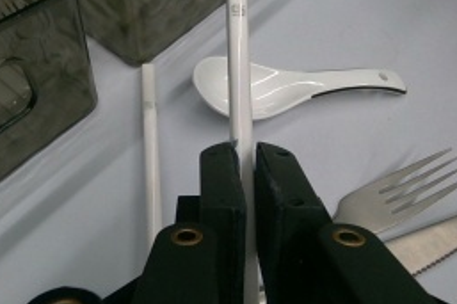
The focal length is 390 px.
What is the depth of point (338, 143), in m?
0.217
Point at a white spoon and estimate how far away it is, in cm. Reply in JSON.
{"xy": [281, 88], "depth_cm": 22.1}
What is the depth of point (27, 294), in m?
0.164
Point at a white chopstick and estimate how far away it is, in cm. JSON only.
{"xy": [237, 88], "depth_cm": 11.2}
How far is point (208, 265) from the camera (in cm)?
6.3
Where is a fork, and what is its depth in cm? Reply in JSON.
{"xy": [383, 203], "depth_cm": 20.0}
